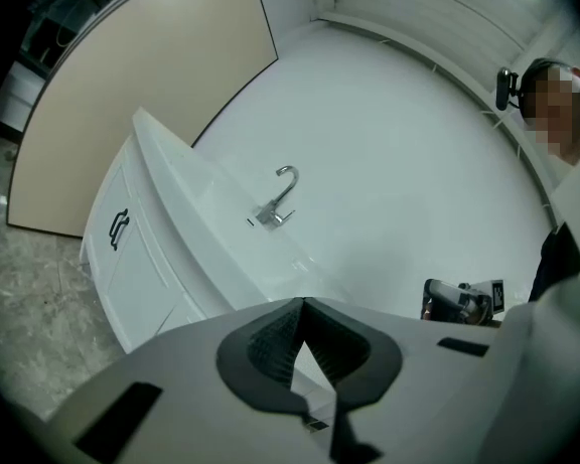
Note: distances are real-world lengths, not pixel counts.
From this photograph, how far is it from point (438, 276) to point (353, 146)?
799 millimetres

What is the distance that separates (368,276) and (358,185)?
0.428 metres

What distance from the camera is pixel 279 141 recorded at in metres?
0.760

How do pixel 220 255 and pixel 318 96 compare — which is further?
pixel 318 96

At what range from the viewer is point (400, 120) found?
0.637 metres

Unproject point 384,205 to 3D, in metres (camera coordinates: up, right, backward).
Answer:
(0.122, 0.443, -0.633)

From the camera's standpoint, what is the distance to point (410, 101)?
2.055 feet

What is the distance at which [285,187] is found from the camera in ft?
2.395

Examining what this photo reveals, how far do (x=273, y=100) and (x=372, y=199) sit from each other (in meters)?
0.885

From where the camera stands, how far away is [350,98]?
0.703 metres

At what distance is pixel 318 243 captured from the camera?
678 millimetres

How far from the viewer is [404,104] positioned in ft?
2.083

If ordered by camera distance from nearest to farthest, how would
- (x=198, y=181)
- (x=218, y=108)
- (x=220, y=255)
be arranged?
(x=220, y=255), (x=198, y=181), (x=218, y=108)

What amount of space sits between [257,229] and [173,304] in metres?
0.398

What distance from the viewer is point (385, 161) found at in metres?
0.644

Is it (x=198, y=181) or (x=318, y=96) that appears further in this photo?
(x=318, y=96)

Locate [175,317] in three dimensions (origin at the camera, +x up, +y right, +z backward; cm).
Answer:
(-18.0, -24.1, -25.8)
